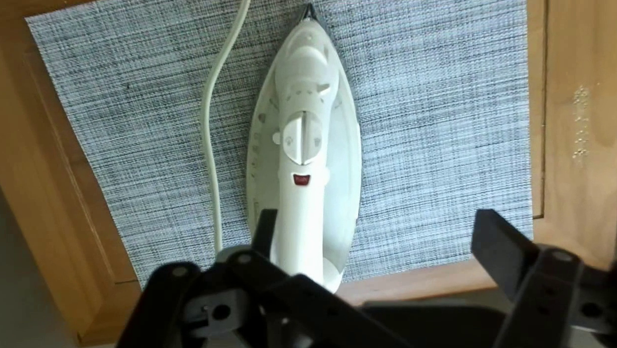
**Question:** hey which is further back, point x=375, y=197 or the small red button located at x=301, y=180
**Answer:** point x=375, y=197

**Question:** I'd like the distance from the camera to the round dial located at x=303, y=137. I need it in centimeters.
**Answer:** 28.0

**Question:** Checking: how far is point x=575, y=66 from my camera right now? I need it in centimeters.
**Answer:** 32.5

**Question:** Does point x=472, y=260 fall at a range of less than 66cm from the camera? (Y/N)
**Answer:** Y

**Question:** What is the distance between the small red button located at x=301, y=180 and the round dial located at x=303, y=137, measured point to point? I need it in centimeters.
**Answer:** 3.3

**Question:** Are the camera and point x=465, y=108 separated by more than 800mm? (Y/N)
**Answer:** N

